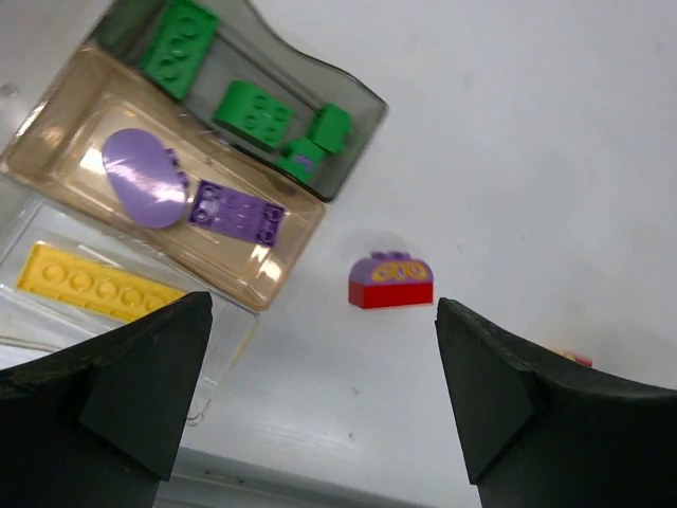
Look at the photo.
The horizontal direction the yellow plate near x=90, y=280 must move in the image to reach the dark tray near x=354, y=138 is right.
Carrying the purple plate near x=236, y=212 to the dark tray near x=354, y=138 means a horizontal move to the right in the frame.
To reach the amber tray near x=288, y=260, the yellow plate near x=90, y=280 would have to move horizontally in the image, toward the right.
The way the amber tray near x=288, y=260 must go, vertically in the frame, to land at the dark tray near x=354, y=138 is up.
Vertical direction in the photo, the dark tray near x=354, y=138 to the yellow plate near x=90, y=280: down.
